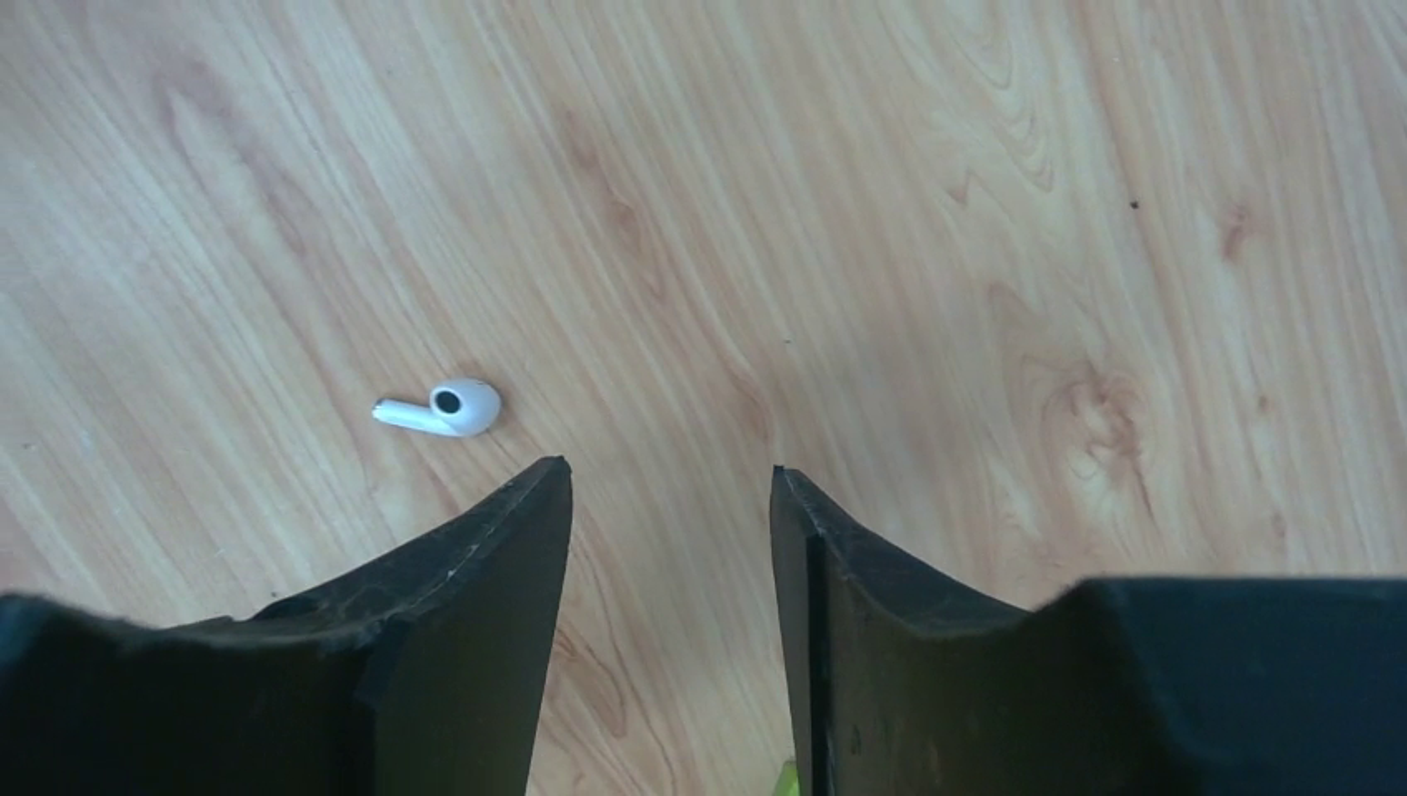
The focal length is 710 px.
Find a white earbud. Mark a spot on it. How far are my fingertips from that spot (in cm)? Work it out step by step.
Where the fingertips would meet: at (667, 480), depth ≈ 14.9 cm
White earbud: at (462, 413), depth ≈ 17.6 cm
Forward = object depth − fingertip depth = 17.6 − 14.9 = 2.7 cm
Right of the fingertips ≈ -5.2 cm
Down from the fingertips ≈ -1.3 cm
Straight-line distance = √(forward² + right² + down²) = √(2.7² + (-5.2)² + (-1.3)²) = 6.0 cm
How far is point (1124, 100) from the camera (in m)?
0.21
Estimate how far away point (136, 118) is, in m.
0.17
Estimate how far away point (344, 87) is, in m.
0.17
